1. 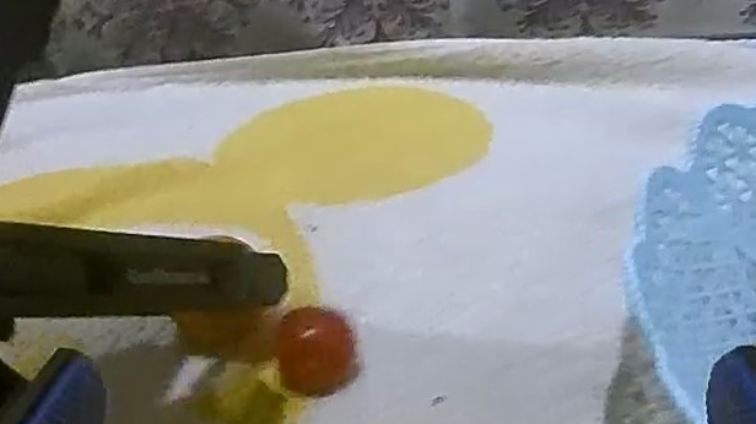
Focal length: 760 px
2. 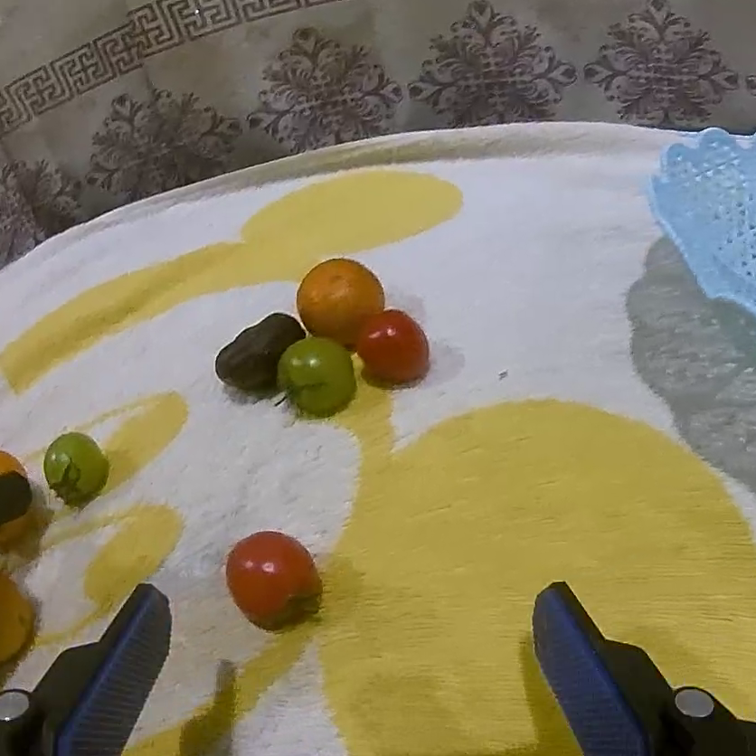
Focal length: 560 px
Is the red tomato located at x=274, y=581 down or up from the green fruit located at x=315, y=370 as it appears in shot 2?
Down.
